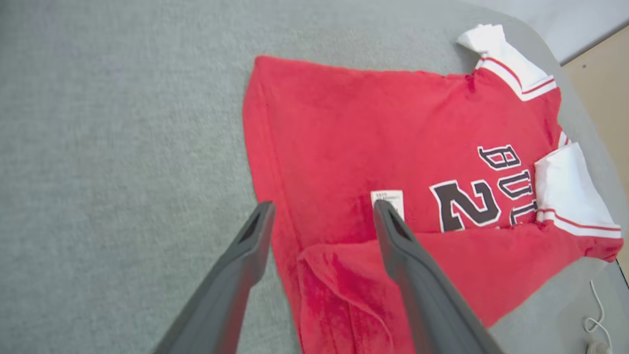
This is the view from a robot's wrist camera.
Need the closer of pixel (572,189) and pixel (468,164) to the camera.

Pixel (468,164).

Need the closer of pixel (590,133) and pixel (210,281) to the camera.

Pixel (210,281).

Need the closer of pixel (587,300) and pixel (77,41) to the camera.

Pixel (77,41).

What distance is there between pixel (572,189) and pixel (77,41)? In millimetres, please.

456mm.

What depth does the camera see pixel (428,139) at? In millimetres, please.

213mm.

